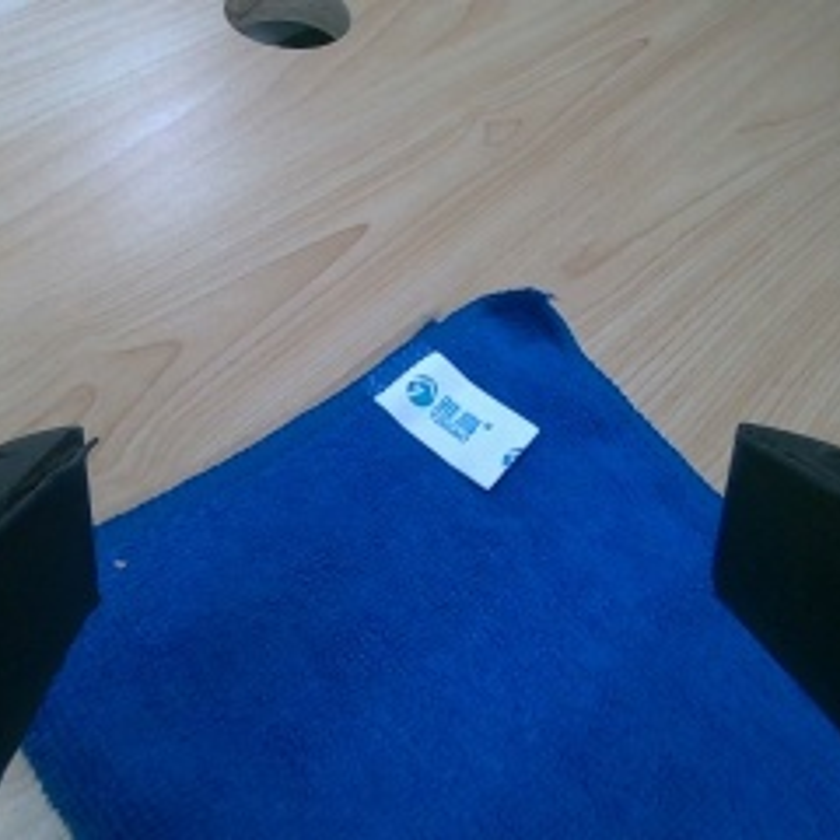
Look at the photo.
**How wide must the gripper open to fit around the white care label near x=449, y=411 (inches)?**
0.8 inches

**Can you tell me which is farther away, the white care label near x=449, y=411 or the blue cloth near x=397, y=656?**
The white care label

**From end to end, how long is the white care label near x=449, y=411 (inches)?**
1.3 inches

